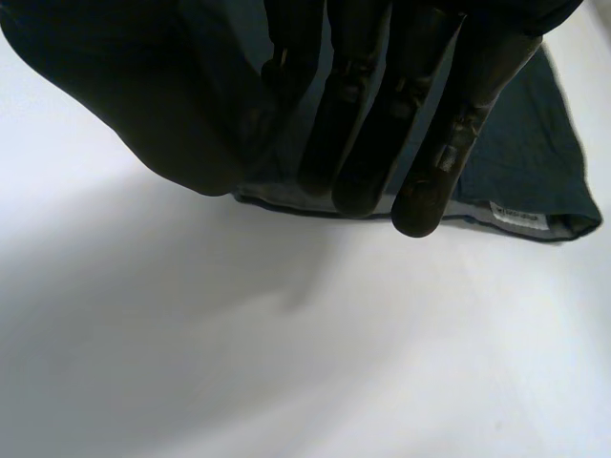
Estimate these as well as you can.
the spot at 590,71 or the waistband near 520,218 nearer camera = the waistband near 520,218
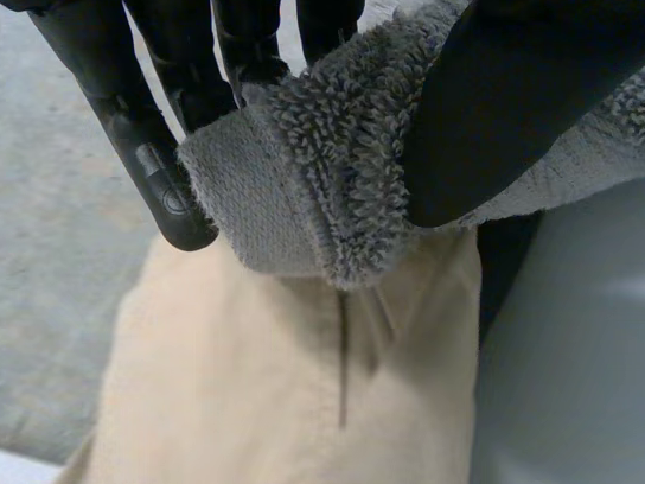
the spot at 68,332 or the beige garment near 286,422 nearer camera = the beige garment near 286,422
